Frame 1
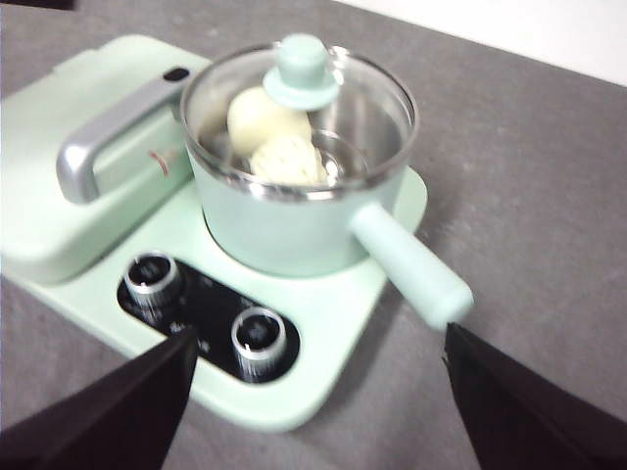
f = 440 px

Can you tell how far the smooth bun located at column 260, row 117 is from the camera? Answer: 12.7 inches from the camera.
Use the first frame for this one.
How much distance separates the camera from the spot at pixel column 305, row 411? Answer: Its depth is about 10.2 inches.
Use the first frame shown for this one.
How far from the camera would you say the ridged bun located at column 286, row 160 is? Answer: About 11.7 inches.
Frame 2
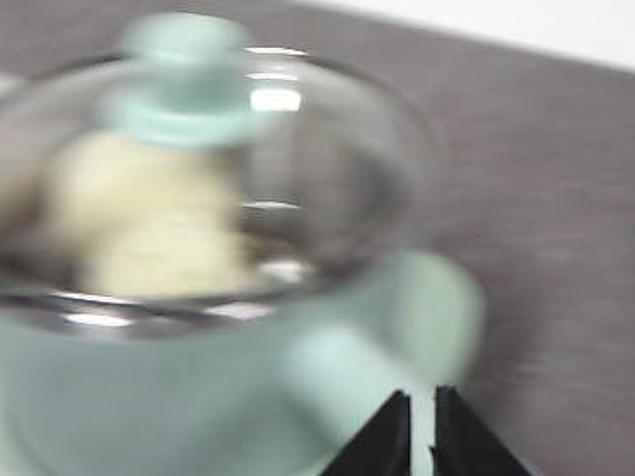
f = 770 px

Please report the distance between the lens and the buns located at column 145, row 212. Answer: Looks like 11.5 inches.
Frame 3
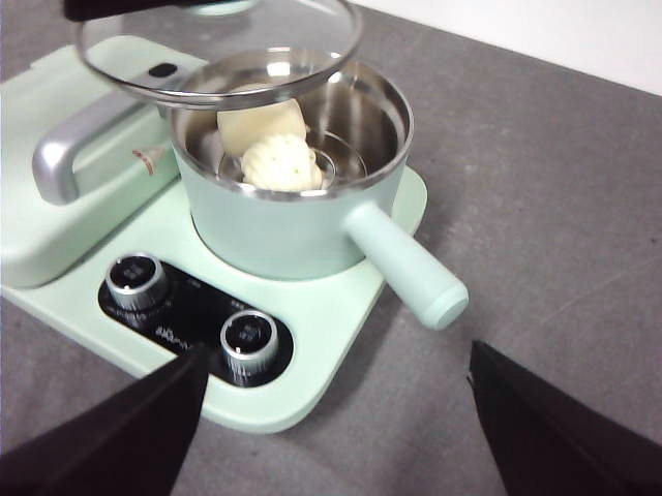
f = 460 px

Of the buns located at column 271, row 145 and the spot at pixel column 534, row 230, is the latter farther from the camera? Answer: yep
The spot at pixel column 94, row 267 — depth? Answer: That's 12.2 inches.
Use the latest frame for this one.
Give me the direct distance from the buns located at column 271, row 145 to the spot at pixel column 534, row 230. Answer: I'd say 10.7 inches.
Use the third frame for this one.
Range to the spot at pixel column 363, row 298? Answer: Roughly 12.4 inches from the viewpoint.
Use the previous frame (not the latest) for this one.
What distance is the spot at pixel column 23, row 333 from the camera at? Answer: About 8.6 inches.
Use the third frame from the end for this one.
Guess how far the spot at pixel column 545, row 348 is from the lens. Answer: It's roughly 13.9 inches from the lens.
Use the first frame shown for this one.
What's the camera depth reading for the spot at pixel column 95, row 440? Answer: That's 3.0 inches.
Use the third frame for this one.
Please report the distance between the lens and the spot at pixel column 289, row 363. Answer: That's 11.0 inches.
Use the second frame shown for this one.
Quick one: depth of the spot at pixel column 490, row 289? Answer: Maybe 16.5 inches.
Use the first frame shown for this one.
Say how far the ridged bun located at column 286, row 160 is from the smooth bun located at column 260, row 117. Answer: Best guess: 1.9 inches.
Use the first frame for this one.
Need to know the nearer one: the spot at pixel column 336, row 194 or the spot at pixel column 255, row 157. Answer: The spot at pixel column 336, row 194 is nearer the lens.
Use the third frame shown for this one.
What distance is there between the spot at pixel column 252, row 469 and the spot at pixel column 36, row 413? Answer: My estimate is 5.7 inches.
